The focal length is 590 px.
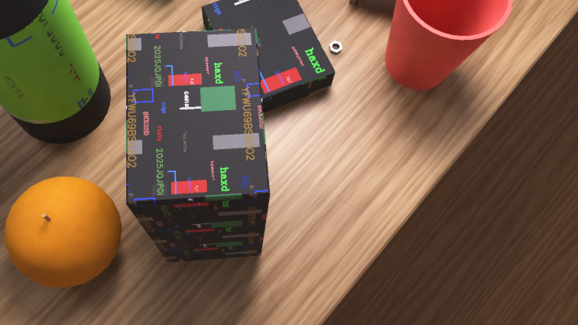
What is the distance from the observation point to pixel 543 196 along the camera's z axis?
4.185 ft

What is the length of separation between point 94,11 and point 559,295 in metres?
1.085

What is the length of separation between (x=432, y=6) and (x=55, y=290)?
1.181ft

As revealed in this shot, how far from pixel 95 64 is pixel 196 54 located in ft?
0.496

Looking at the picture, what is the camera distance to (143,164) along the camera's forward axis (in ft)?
0.919

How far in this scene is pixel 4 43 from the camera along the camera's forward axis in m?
0.315

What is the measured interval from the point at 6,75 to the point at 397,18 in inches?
10.42

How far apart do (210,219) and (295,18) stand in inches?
8.61

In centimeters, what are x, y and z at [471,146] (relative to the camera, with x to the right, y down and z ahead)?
(40.1, -3.5, 130.3)

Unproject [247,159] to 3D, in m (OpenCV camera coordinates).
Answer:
(-0.020, -0.001, 0.285)

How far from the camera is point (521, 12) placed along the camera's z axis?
52.2 cm

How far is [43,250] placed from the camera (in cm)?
36.0

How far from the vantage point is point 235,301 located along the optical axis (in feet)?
1.384

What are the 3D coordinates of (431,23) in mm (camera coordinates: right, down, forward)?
(118, -115, 489)

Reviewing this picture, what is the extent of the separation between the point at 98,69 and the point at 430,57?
0.796 ft

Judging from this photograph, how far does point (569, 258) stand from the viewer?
1.234m

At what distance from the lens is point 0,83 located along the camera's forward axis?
0.355 m

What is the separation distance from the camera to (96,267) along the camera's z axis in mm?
381
